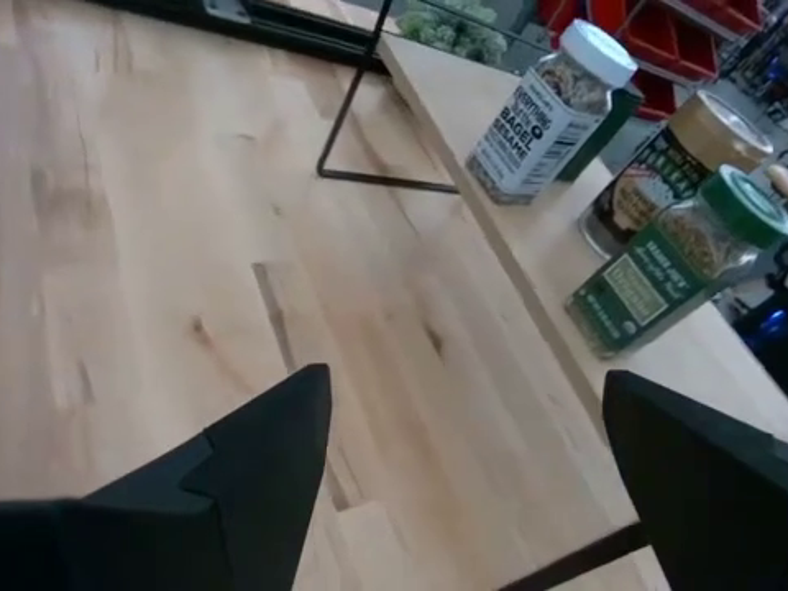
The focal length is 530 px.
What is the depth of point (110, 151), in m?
0.412
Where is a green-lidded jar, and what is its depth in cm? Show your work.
Location: (690, 253)
Opposite edges: (581, 331), (765, 196)
Span in pixels = √((765 - 581)² + (331 - 196)²) = 228 px
Actual span ≈ 10.9 cm
Distance from the camera = focal length · actual span / span in pixels = 530 · 10.9 / 228 = 25.3 cm
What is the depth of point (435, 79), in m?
0.423
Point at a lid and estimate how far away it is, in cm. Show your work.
Location: (595, 50)
Opposite edges: (568, 28), (630, 78)
Span in pixels = √((630 - 568)² + (78 - 28)²) = 80 px
Actual span ≈ 4.3 cm
Distance from the camera = focal length · actual span / span in pixels = 530 · 4.3 / 80 = 28.5 cm
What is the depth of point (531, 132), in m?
0.315
